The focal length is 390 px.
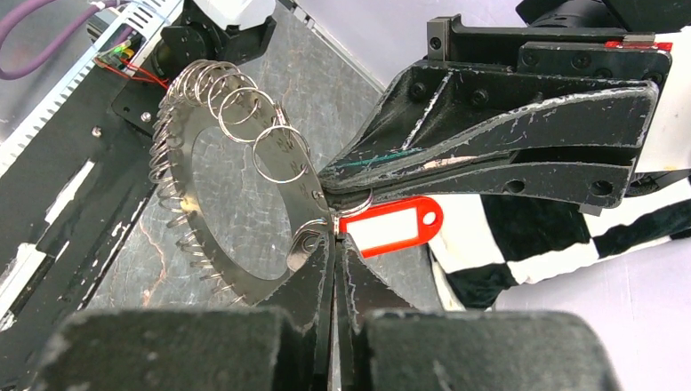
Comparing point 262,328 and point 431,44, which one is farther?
point 431,44

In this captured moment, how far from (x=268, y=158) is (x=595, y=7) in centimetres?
18.4

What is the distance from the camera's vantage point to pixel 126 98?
417 mm

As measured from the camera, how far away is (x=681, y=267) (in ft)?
2.14

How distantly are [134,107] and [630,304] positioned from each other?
0.83m

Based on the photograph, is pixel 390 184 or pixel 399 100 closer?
pixel 390 184

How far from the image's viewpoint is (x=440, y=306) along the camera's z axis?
70.2 centimetres

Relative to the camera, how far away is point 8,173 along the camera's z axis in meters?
0.34

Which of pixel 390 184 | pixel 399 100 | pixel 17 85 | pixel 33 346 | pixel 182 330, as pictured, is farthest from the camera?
pixel 17 85

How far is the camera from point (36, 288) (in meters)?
0.34

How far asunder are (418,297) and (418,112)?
54.1 centimetres

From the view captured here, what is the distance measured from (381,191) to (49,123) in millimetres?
378

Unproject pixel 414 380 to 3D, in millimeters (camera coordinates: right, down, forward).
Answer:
(5, 15, 30)

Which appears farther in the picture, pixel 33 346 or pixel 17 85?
pixel 17 85

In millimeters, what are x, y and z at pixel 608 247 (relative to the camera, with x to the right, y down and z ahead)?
(425, 84, 621)

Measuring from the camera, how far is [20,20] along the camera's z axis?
14.58 inches

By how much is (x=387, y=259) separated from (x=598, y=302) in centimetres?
41.9

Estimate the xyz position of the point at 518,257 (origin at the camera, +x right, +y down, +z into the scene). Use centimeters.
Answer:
(28.2, 10.0, 62.5)

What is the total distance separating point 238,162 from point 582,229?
20.43 inches

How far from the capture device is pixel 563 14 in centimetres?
20.1

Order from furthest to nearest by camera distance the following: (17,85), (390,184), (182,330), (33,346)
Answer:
(17,85)
(33,346)
(390,184)
(182,330)

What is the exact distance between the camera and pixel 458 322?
0.110 feet

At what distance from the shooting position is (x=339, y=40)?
735 mm
